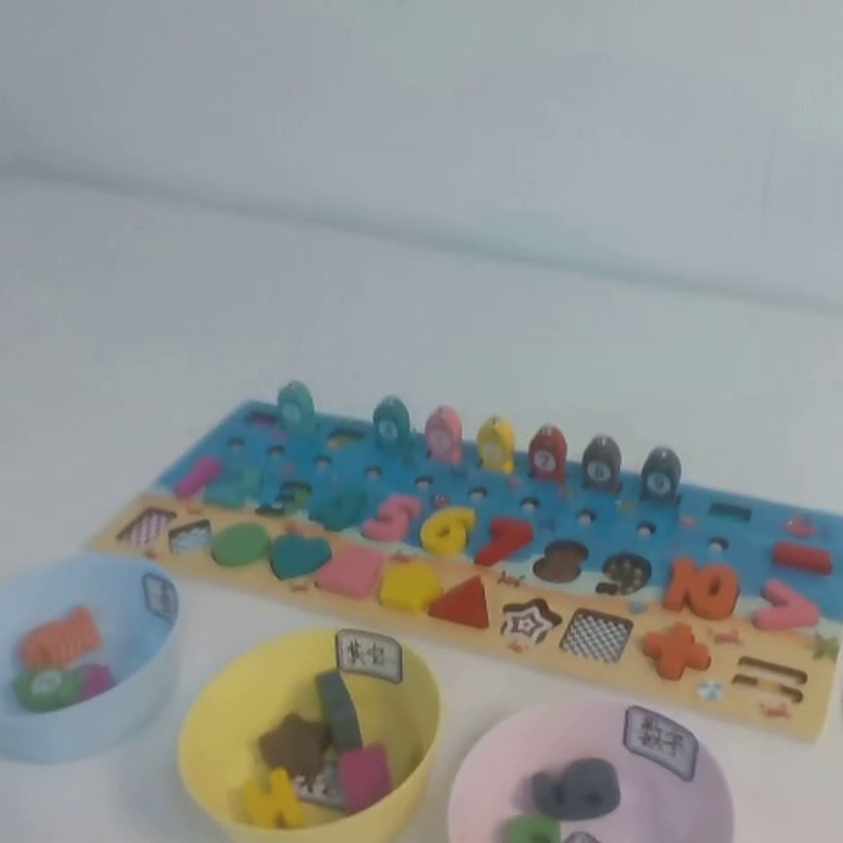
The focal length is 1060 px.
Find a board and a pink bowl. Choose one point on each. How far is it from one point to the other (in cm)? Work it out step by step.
Board: at (805, 694), depth ~ 53.5 cm
Pink bowl: at (496, 773), depth ~ 48.0 cm
Difference across the image ~ 15.5 cm
Depth difference = 53.5 - 48.0 = 5.5 cm
Distance = sqrt(difference across the image**2 + depth difference**2) = sqrt(15.5**2 + 5.5**2) = 16.4 cm
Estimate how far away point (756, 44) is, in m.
0.768
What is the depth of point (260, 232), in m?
1.046
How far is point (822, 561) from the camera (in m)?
0.612
